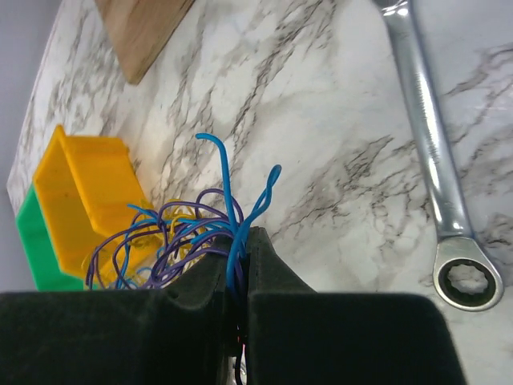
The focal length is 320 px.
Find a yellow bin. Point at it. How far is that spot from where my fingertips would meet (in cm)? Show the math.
Where the fingertips would meet: pixel (245, 236), depth ≈ 14.9 cm
Yellow bin: pixel (86, 184), depth ≈ 34.8 cm
Forward = object depth - fingertip depth = 34.8 - 14.9 = 19.9 cm
Right of the fingertips ≈ -18.6 cm
Down from the fingertips ≈ -3.1 cm
Total distance = √(forward² + right² + down²) = √(19.9² + (-18.6)² + (-3.1)²) = 27.4 cm
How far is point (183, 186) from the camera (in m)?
0.355
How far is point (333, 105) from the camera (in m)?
0.237
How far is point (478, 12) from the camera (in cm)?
17.8
